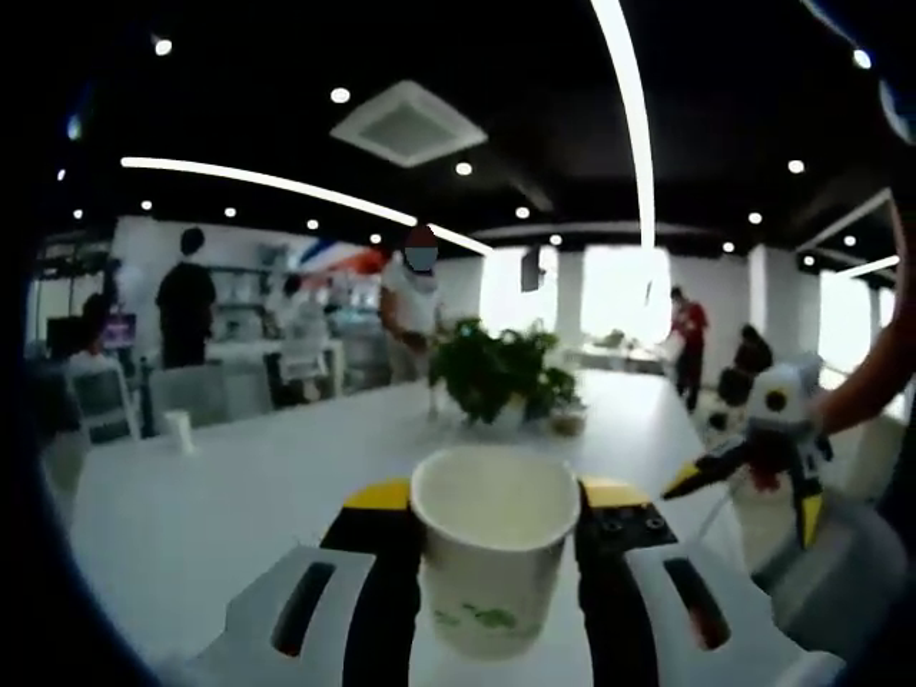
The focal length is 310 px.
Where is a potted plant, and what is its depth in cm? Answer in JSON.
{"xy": [491, 372], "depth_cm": 70.4}
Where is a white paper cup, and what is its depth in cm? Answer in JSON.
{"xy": [497, 507], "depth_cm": 10.5}
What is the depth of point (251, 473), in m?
0.428
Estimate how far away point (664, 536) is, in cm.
6.3
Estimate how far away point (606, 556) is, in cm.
6.3
